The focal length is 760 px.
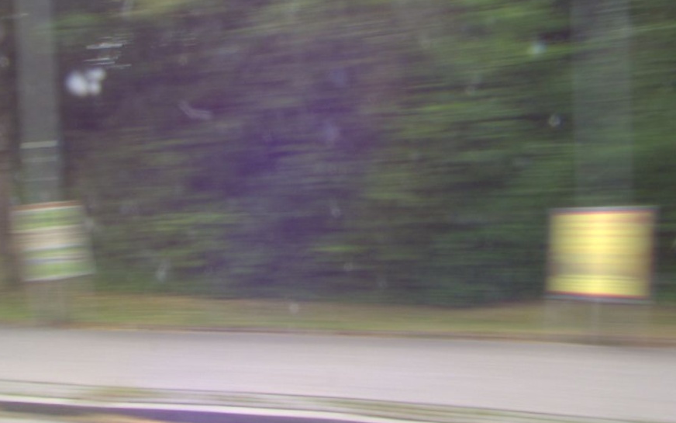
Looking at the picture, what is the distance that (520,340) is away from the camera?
25.0 feet

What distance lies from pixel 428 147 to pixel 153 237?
489 cm

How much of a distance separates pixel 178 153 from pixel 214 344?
5892 millimetres

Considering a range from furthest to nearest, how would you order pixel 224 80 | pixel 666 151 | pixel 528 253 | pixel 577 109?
1. pixel 224 80
2. pixel 577 109
3. pixel 528 253
4. pixel 666 151

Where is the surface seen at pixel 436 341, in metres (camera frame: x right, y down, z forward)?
(0.96, 1.24, 7.64)

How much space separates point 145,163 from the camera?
12019 mm

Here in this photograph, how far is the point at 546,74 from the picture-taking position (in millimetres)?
10564

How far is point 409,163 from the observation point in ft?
31.6

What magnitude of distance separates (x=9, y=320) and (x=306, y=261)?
13.3 feet

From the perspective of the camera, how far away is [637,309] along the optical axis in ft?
28.0

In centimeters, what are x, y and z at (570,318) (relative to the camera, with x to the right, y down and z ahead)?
(242, 109, 823)

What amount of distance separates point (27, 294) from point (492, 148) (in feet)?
25.4

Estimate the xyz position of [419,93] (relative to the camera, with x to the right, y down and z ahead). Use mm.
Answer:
(969, -1381, 9460)

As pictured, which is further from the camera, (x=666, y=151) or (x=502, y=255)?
(x=502, y=255)

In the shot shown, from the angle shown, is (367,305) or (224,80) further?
(224,80)

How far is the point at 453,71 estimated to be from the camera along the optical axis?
9.16 meters

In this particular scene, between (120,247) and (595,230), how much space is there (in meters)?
7.57

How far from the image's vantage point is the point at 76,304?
11.2 m

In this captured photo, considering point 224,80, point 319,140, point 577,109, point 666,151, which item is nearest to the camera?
point 666,151

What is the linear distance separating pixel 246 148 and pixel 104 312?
3.09 m

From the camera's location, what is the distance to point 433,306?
30.7 feet

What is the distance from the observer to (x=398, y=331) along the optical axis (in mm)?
8159

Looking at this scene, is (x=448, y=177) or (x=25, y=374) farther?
(x=448, y=177)
